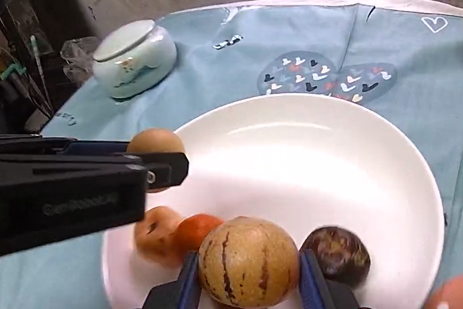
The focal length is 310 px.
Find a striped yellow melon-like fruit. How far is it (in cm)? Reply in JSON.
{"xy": [249, 266], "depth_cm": 10.2}
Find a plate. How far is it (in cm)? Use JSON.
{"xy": [301, 163], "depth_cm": 26.1}
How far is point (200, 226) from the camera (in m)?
0.200
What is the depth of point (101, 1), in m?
1.166
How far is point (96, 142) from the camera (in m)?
0.161
